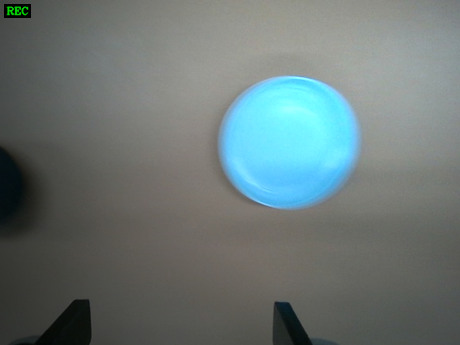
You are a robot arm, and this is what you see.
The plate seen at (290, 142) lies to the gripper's right.
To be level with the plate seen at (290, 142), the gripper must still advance 33.7cm.
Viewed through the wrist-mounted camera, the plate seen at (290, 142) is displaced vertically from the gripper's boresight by 10.2cm up.
